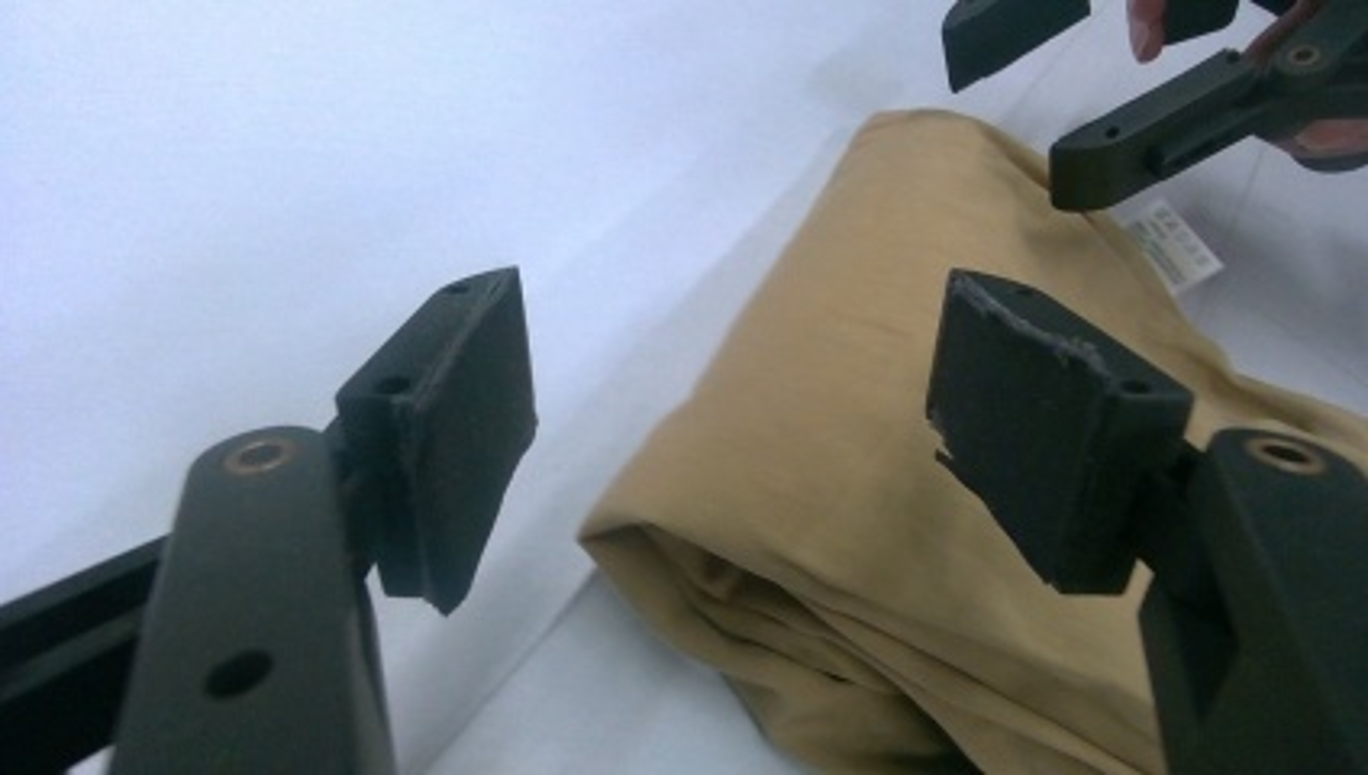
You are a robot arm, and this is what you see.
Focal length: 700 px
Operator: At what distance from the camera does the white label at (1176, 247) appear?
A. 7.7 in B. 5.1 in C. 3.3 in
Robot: A. 7.7 in
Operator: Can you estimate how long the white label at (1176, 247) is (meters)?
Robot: 0.026 m
